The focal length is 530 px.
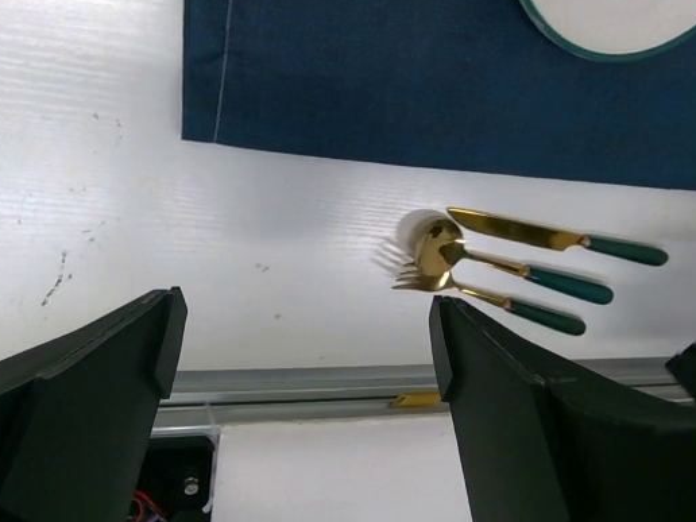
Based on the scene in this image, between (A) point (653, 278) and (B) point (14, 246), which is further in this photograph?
(A) point (653, 278)

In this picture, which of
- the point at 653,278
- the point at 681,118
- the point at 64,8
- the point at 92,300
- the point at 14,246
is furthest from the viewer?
the point at 653,278

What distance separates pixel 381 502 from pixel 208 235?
30.5cm

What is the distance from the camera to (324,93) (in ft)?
0.975

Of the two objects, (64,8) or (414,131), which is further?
(414,131)

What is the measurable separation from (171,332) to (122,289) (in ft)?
0.650

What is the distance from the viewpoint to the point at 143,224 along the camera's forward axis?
1.010ft

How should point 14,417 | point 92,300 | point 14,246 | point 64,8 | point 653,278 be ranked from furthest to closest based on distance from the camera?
point 653,278, point 92,300, point 14,246, point 64,8, point 14,417

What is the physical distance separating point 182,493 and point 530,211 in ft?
1.103

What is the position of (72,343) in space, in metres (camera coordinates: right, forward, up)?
(-0.054, 0.102, -0.016)

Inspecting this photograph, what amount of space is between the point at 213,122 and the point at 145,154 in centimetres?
4.3

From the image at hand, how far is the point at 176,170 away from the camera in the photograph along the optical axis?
29.8cm

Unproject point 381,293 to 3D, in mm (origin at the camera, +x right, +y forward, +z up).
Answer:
(23, 378, -23)

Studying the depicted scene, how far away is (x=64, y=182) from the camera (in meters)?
0.284

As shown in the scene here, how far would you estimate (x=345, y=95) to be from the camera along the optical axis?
301 mm

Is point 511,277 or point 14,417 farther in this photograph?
point 511,277

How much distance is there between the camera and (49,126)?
0.269 meters

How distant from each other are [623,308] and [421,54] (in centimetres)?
28.8

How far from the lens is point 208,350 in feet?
1.190

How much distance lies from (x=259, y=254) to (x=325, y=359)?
10.3 centimetres

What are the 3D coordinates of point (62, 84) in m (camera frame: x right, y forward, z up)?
(-0.147, 0.262, 0.091)

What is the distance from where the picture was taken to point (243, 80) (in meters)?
0.282

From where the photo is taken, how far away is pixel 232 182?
1.019 ft
